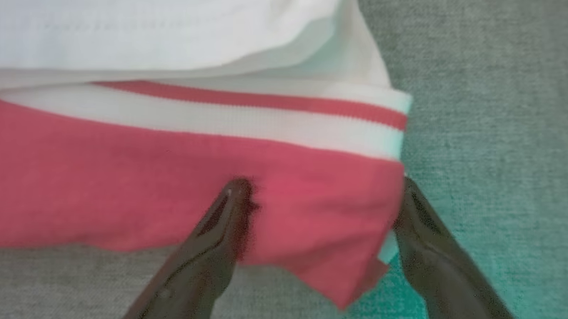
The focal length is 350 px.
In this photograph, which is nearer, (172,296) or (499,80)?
(172,296)

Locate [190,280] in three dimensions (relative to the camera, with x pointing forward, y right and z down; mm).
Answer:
(73, -19, 25)

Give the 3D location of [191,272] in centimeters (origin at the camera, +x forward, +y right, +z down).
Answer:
(7.4, -1.9, 2.3)

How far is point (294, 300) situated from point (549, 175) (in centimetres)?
8.1

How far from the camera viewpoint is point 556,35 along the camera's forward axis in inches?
3.84

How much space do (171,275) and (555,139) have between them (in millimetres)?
106

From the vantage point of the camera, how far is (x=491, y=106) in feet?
0.322

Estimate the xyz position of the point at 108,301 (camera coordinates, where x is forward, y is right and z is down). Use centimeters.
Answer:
(11.3, -5.4, 4.4)

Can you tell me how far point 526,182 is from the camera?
9.4cm

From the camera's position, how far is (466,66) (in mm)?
101

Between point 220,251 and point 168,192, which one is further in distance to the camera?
point 168,192

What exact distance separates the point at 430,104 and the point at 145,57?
0.262 ft

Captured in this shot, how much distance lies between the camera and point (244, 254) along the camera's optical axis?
97mm

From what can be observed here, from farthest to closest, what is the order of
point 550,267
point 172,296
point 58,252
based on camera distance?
point 58,252 → point 550,267 → point 172,296

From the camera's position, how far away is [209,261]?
78 mm

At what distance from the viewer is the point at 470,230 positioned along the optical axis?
0.095 metres

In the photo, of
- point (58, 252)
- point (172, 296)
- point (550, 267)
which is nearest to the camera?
point (172, 296)

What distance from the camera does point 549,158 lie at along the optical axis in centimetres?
9.3

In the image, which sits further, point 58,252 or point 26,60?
point 58,252

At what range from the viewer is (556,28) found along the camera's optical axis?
0.098m

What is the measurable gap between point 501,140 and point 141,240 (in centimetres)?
10.7

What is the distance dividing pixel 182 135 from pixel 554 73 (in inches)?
4.28
